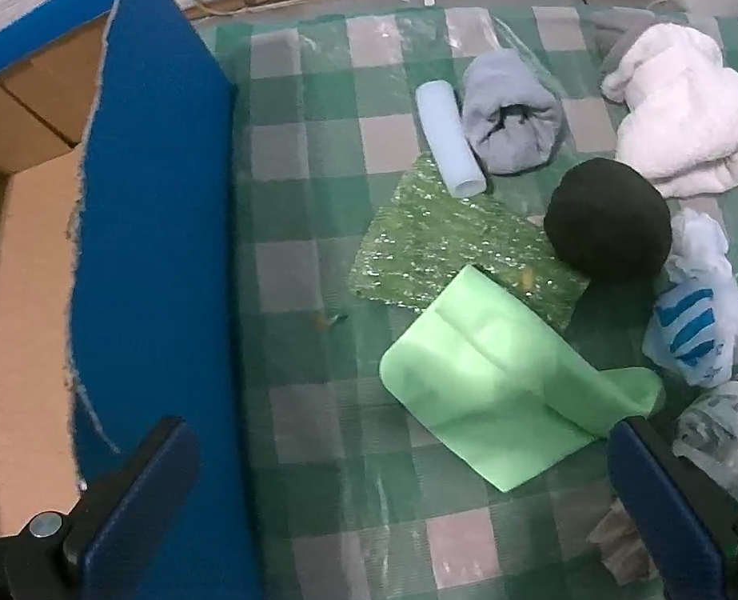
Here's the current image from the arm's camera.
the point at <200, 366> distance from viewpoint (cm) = 18
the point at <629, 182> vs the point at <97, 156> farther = point at <629, 182>
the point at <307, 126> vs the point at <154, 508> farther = point at <307, 126>
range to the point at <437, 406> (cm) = 22
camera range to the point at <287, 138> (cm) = 25
